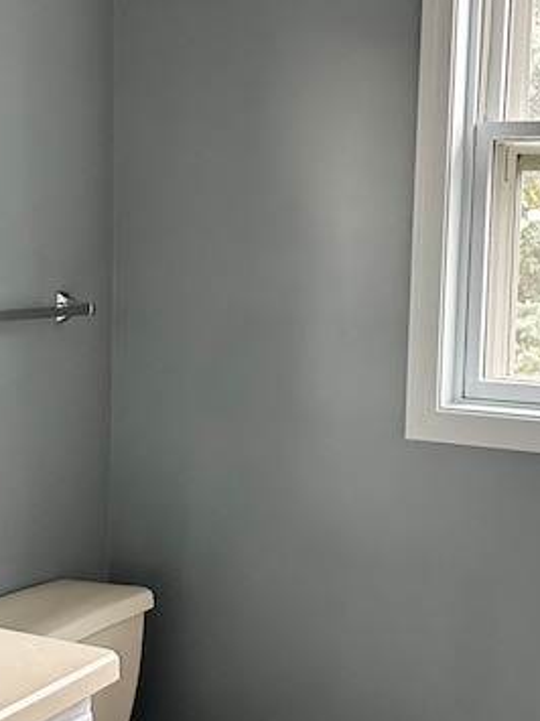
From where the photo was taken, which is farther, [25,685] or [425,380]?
[425,380]

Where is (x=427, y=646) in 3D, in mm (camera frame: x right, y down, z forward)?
(297, 540, 2326)

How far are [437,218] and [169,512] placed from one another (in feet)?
2.72

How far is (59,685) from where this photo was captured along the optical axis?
4.86 feet

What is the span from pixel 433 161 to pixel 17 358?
85 centimetres

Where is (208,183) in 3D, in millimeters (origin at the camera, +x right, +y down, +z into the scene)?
(-123, -352, 2464)

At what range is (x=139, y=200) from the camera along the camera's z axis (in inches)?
100

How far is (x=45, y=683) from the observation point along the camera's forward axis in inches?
58.1

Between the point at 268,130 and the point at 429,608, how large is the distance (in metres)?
0.96

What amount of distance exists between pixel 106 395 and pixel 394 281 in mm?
677

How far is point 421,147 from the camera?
2.25 meters

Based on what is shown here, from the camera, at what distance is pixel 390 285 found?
91.2 inches

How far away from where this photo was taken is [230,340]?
247 centimetres

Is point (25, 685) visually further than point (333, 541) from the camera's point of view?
No

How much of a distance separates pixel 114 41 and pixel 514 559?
1.30 metres

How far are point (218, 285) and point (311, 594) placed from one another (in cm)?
64

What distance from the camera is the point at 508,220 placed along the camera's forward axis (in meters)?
2.32

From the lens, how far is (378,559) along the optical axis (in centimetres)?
237

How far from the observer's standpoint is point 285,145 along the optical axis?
2.39m

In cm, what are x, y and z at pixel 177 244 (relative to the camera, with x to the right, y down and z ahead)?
(-19, -23, 251)

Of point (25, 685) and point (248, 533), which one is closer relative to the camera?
point (25, 685)
